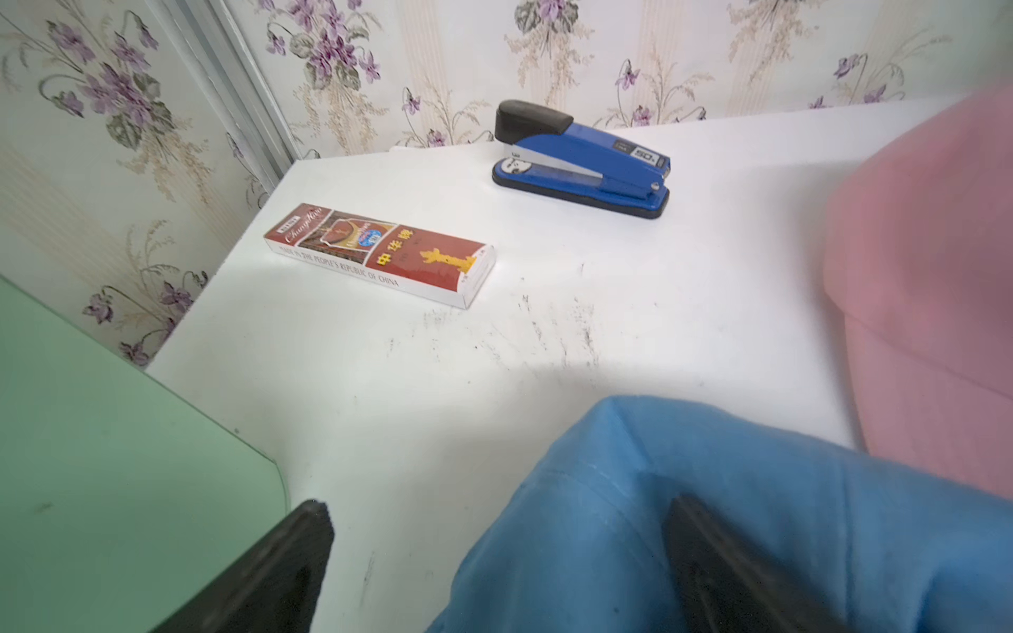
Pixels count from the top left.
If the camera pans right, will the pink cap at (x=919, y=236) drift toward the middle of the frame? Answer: Yes.
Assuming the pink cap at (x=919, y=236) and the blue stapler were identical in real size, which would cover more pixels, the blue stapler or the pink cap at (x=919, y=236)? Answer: The pink cap.
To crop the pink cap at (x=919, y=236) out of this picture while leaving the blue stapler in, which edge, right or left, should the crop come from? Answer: Right.
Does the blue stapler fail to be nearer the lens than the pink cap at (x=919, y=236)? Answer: Yes.
